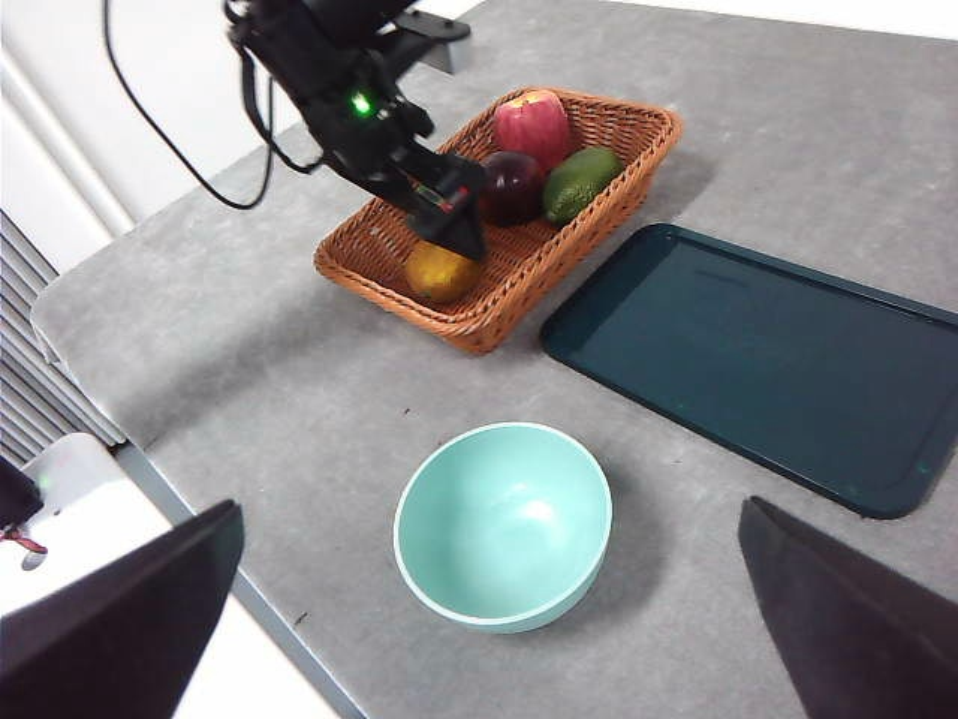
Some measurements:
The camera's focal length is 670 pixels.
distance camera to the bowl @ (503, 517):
415 millimetres
